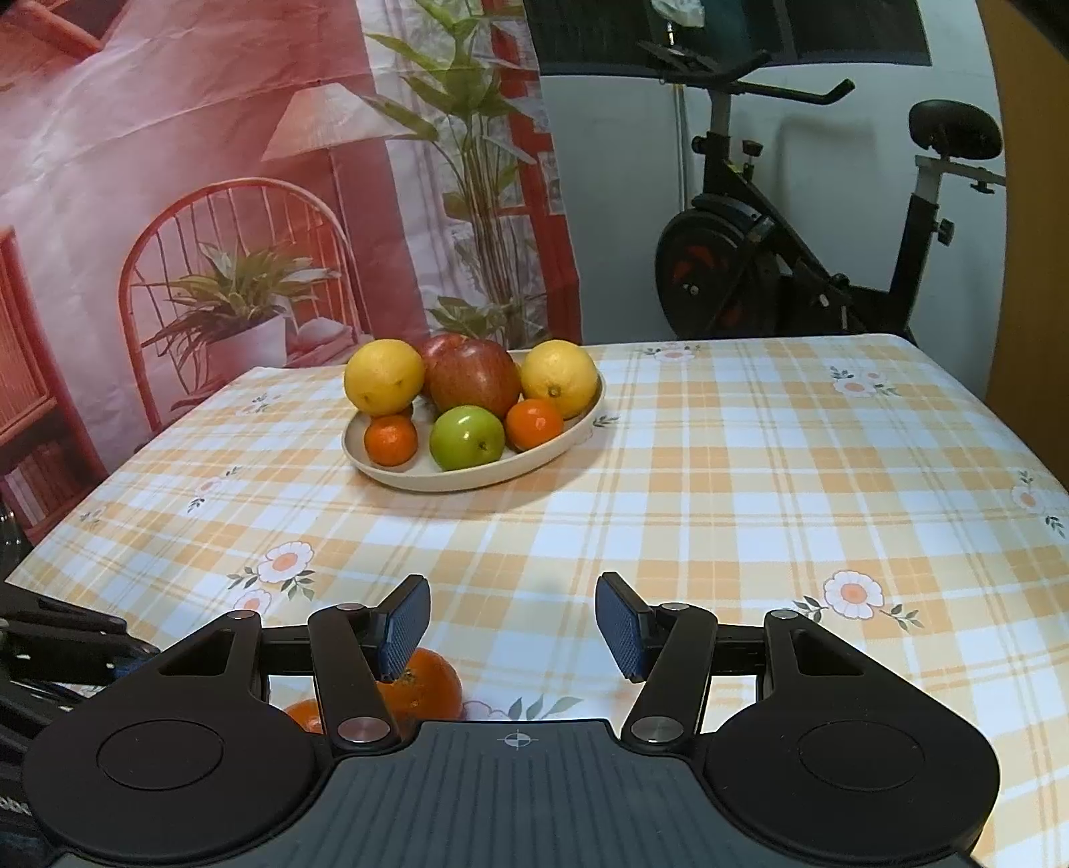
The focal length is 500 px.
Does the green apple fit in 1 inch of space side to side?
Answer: no
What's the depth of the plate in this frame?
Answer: ~11.5 inches
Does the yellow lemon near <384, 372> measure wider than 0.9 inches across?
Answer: yes
